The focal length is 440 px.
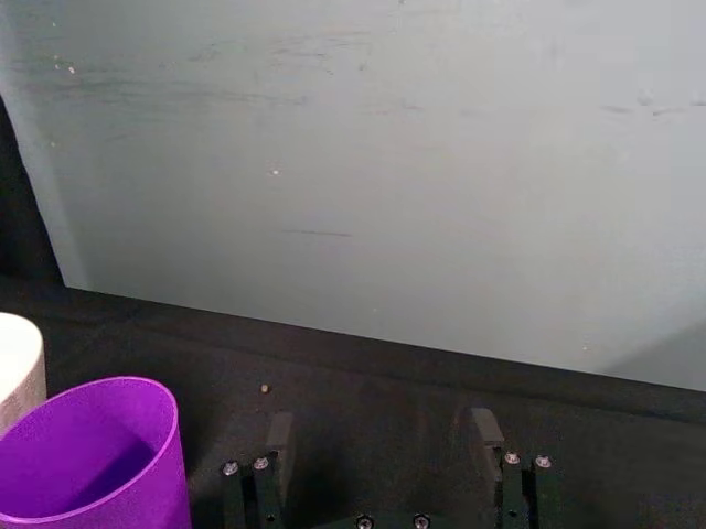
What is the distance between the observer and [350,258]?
668 millimetres

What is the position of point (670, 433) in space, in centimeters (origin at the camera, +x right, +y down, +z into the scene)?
(18.7, 9.9, 25.3)

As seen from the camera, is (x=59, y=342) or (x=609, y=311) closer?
(x=59, y=342)

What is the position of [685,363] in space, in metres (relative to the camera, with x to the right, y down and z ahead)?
(0.465, 0.137, 0.600)

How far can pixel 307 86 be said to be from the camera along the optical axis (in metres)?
0.567

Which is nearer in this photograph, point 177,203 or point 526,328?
point 526,328

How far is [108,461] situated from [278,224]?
0.503 m

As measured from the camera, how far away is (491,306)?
0.640 metres

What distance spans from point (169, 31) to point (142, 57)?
0.061 metres

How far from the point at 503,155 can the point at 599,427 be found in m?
0.366

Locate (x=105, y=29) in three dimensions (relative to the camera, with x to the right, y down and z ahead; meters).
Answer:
(-0.350, -0.335, 0.610)

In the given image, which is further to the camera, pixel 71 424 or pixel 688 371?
pixel 688 371

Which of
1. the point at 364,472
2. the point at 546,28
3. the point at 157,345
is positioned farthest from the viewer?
the point at 546,28

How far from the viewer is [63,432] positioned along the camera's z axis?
0.179m

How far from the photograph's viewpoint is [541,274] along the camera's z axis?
0.595m

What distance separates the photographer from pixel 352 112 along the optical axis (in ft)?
1.857

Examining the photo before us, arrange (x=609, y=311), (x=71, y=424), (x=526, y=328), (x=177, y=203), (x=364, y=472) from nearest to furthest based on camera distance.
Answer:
(x=71, y=424) < (x=364, y=472) < (x=609, y=311) < (x=526, y=328) < (x=177, y=203)

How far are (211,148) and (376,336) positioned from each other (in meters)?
0.394

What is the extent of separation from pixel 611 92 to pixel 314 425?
0.473 meters

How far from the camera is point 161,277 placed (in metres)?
0.800

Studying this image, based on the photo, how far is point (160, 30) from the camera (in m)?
0.588

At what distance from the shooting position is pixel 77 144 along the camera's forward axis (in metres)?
0.712

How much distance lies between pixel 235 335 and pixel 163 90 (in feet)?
1.477
